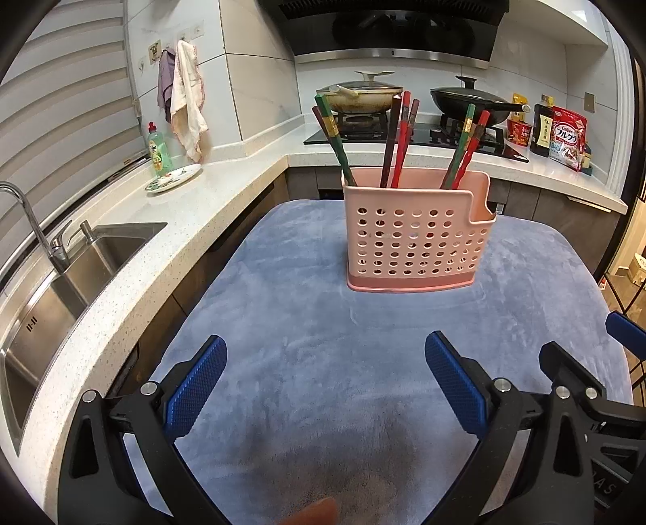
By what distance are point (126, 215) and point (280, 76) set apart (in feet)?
2.676

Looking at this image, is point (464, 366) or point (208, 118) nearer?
point (464, 366)

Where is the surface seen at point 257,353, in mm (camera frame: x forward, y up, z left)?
(263, -104, 75)

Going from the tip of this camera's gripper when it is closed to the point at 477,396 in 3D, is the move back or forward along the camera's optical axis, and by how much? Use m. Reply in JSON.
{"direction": "back", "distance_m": 0.070}

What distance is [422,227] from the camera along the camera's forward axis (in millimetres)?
249

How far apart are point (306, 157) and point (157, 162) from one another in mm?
574

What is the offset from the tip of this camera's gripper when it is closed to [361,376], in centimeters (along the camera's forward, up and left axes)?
(10.3, -8.2, -3.9)

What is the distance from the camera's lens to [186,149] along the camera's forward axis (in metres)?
0.701

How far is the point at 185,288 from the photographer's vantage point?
0.369m

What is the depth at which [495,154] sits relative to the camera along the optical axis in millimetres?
589

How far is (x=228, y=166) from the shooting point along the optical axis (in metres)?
0.670

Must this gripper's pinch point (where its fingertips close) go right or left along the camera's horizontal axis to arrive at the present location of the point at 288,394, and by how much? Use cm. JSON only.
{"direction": "left", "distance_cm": 3.5}

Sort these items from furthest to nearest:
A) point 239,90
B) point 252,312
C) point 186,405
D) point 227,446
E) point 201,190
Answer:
point 239,90, point 201,190, point 252,312, point 227,446, point 186,405

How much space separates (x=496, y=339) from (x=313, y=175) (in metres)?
0.628

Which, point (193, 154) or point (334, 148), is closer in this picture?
point (334, 148)

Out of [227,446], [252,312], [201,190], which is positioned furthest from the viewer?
[201,190]

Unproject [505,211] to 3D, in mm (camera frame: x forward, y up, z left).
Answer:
(611, 158, -566)

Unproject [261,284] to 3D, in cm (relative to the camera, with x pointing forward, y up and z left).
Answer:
(34.9, -3.2, 9.0)

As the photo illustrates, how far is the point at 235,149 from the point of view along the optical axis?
691mm

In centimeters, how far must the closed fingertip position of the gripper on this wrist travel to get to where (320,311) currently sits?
17.4

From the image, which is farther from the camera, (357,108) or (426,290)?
(357,108)

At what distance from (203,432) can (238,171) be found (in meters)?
0.604

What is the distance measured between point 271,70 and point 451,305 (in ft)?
3.290

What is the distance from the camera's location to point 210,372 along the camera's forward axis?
9.1cm

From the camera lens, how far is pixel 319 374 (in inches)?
9.40

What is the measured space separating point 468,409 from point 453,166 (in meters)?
0.262

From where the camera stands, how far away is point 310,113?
109.5 cm
